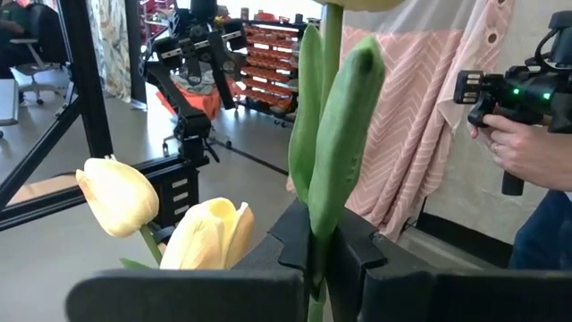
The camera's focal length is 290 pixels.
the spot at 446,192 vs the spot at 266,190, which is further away The spot at 266,190 is more distant.
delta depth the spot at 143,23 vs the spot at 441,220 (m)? Estimated 1.61 m.
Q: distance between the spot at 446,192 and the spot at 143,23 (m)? Straight line: 3.77 m.
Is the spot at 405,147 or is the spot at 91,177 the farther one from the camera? The more distant is the spot at 405,147.
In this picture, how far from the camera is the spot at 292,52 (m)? It's about 3.64 m away.
